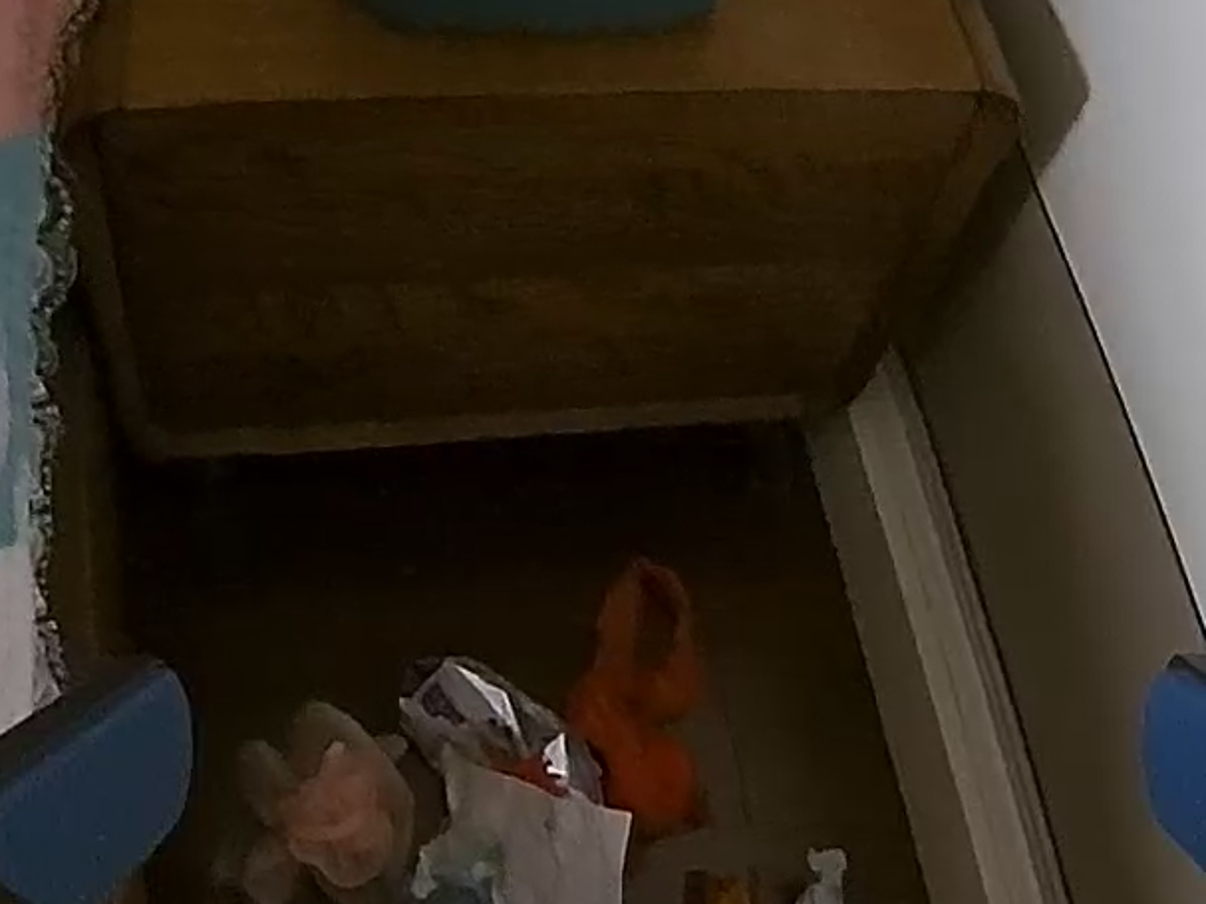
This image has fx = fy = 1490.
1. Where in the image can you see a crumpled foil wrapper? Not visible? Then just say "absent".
<489, 720>
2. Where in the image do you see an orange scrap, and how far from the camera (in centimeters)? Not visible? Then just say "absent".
<642, 700>, 94 cm
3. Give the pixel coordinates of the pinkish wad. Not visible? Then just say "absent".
<330, 799>
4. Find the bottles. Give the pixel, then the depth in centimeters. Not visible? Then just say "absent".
absent
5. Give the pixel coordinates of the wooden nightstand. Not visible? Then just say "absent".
<211, 64>
